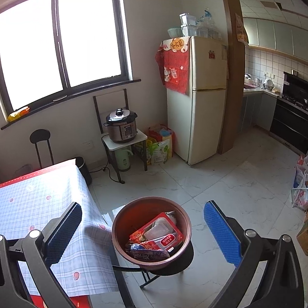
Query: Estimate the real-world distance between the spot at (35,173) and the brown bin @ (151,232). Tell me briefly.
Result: Somewhere around 682 millimetres.
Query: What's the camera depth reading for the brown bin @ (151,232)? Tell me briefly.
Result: Estimated at 465 millimetres.
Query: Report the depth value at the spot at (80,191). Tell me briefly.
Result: About 511 millimetres.
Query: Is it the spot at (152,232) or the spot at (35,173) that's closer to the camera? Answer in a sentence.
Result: The closer one is the spot at (152,232).
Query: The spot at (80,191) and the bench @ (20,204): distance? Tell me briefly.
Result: 336 millimetres
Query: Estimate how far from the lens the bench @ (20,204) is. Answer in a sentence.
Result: The depth is 451 millimetres.
